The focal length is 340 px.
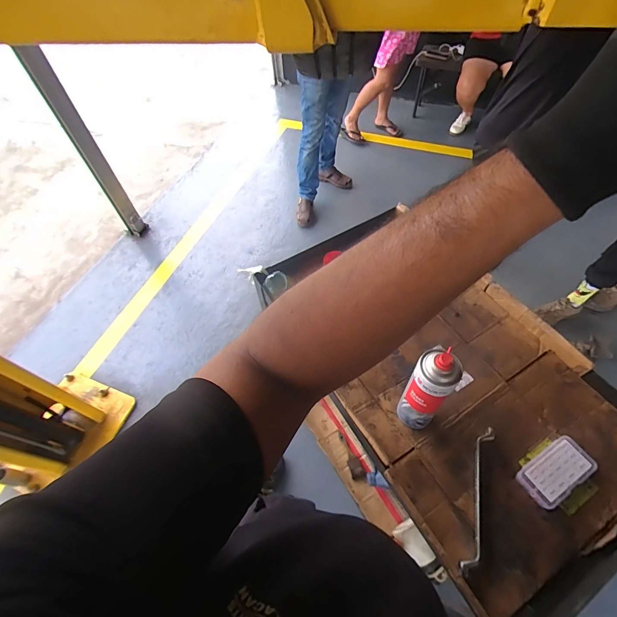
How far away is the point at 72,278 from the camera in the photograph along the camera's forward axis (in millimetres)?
2191

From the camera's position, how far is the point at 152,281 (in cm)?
203.6

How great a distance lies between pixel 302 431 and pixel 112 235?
1.84 metres

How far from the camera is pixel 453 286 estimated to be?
208 mm

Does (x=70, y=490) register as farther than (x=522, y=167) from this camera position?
Yes

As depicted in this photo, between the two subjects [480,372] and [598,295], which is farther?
[598,295]

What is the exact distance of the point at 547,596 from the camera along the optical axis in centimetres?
50.8

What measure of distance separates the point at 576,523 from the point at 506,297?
429mm

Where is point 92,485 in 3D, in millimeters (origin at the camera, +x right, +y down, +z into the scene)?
(-127, 104, 198)

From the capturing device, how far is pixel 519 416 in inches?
25.50

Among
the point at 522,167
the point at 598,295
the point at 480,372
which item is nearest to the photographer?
the point at 522,167

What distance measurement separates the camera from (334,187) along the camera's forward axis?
2.30 m

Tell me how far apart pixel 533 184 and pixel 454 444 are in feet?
1.91

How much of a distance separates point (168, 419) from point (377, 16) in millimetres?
344

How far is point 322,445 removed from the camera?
1.33 metres

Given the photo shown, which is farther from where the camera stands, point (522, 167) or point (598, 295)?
point (598, 295)

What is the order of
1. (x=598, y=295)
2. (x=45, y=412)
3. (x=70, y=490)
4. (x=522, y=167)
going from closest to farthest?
(x=522, y=167)
(x=70, y=490)
(x=45, y=412)
(x=598, y=295)

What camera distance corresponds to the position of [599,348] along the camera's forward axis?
5.014 ft

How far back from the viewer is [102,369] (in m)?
1.74

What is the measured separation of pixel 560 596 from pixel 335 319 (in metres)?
0.62

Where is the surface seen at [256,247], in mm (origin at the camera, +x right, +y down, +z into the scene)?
(-322, -384, 2105)

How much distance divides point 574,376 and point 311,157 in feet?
5.96

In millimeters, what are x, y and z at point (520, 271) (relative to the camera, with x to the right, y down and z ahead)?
(1231, -216, 1955)
